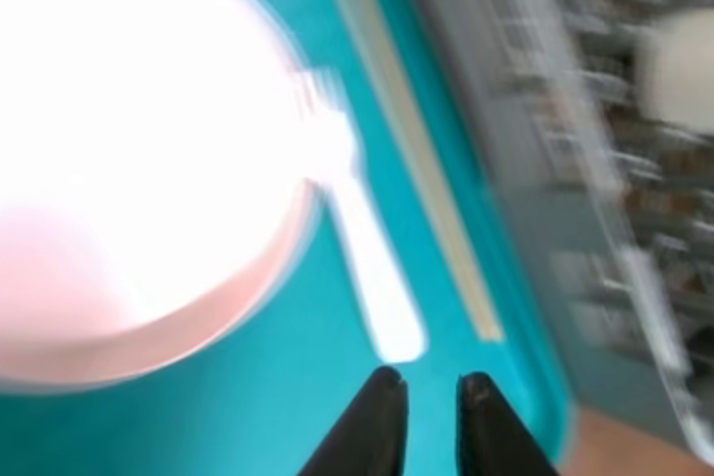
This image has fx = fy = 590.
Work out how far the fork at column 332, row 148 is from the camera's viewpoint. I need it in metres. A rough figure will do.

0.29

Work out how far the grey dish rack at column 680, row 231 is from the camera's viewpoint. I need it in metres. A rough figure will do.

0.38

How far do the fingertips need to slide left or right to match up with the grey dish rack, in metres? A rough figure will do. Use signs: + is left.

-0.16

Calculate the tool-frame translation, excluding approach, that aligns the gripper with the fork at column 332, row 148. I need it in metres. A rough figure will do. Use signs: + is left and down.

[0.05, 0.04]

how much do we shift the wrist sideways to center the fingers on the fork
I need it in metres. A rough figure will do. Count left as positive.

0.05

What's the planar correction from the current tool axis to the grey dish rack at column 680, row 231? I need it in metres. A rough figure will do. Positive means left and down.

[-0.16, 0.12]

